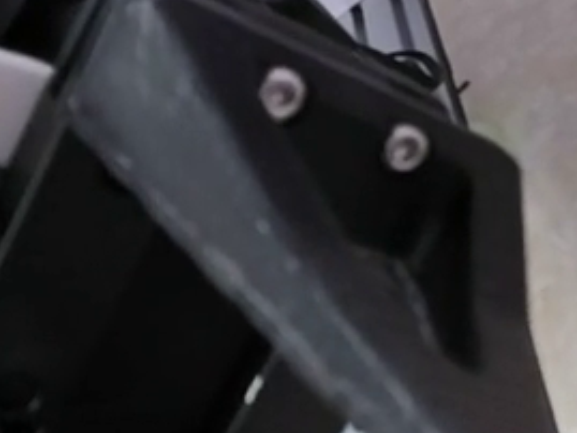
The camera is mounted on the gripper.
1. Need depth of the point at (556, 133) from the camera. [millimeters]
486 mm
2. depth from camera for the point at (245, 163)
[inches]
4.8 in
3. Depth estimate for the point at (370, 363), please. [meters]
0.105 m
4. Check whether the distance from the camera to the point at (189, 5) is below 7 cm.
no
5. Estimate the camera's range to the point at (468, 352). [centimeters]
12.2 cm
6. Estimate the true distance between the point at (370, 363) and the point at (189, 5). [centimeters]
5.7 cm
